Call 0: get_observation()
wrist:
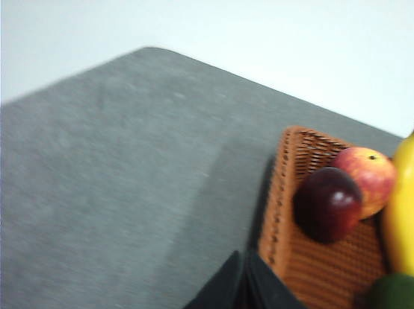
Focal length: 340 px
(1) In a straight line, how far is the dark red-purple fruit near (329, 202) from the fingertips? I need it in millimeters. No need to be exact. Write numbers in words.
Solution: one hundred eighty-seven millimetres
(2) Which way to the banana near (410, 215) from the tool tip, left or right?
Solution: right
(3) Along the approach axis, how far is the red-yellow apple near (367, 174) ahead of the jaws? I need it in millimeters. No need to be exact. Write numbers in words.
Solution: two hundred eleven millimetres
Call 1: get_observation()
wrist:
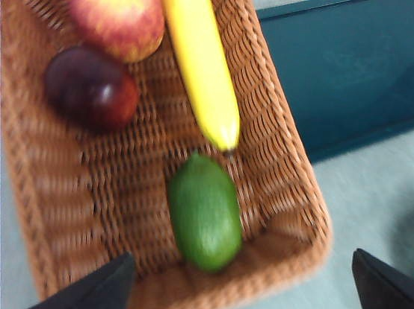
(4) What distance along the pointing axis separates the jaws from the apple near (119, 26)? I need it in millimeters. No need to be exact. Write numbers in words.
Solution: one hundred fifty-eight millimetres
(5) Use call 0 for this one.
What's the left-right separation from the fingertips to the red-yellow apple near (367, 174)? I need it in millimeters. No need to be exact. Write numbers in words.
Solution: one hundred twenty millimetres right
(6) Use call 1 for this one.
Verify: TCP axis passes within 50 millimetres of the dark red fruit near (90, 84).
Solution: no
